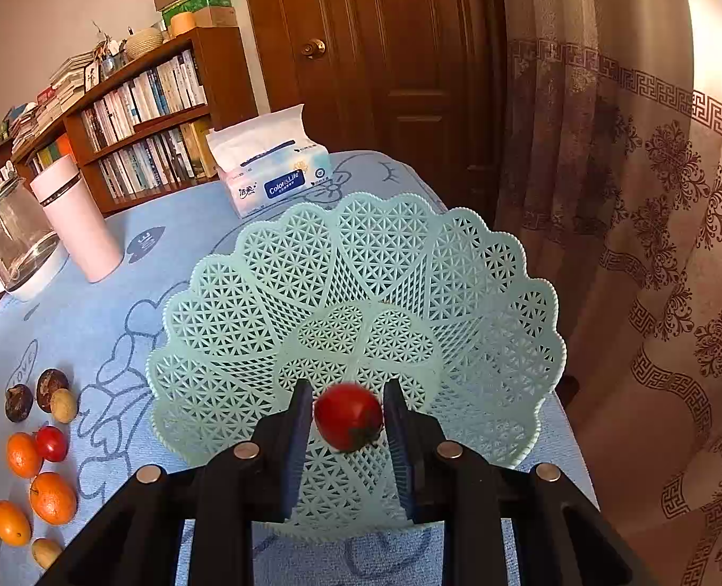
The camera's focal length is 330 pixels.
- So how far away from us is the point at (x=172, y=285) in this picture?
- 275 mm
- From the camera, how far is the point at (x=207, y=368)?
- 173 mm
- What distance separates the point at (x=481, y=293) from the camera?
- 190 mm
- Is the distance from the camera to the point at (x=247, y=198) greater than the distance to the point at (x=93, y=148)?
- No
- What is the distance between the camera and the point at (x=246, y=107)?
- 928 mm
